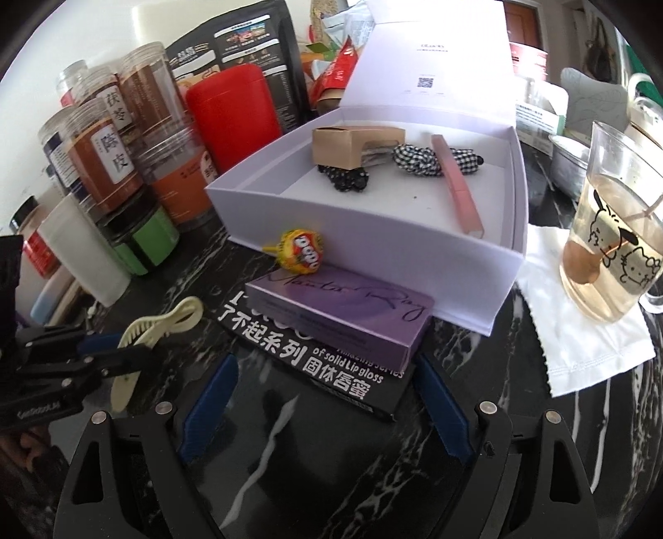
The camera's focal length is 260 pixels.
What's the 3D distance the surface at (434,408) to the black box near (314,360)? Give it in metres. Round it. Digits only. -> 0.06
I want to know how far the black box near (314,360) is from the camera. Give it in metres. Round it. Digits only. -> 0.11
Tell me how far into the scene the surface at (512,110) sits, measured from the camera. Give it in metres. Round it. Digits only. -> 0.17
